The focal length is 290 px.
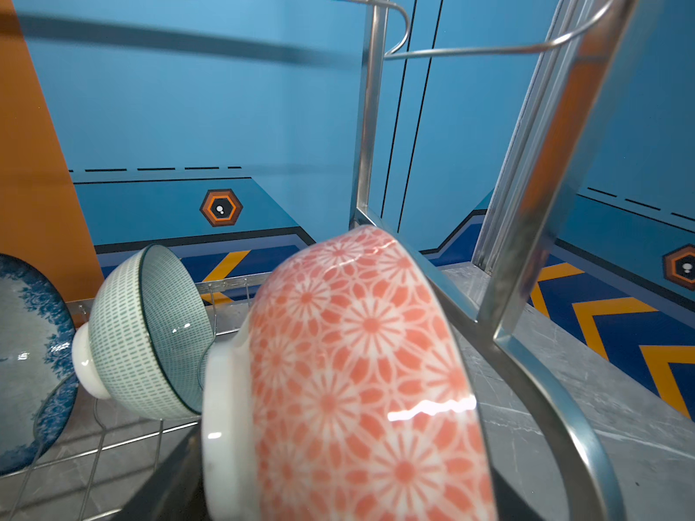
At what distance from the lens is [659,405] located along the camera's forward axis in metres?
0.32

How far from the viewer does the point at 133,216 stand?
0.992ft

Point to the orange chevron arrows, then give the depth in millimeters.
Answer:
(611,308), 422 millimeters

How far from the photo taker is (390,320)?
0.213ft

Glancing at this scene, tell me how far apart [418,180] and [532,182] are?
0.34m

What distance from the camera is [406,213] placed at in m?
0.46

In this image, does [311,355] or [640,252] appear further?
[640,252]

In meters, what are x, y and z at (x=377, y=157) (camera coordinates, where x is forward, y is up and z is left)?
(0.398, 0.131, -0.039)

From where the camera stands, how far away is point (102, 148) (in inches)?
10.44

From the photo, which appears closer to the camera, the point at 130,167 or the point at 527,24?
the point at 130,167

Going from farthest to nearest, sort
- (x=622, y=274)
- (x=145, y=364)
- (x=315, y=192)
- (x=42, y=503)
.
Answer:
(x=622, y=274)
(x=315, y=192)
(x=42, y=503)
(x=145, y=364)

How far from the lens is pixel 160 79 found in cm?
26.1

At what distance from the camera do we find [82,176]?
10.53 inches

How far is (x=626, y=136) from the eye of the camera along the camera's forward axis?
15.22 inches

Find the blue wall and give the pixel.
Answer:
(687, 136)

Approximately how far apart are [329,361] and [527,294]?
10.5cm

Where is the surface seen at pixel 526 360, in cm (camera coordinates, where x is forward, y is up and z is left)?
(13.0, -4.0, -7.5)

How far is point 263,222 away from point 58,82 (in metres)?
0.22

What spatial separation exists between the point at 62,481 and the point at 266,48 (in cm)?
37.6
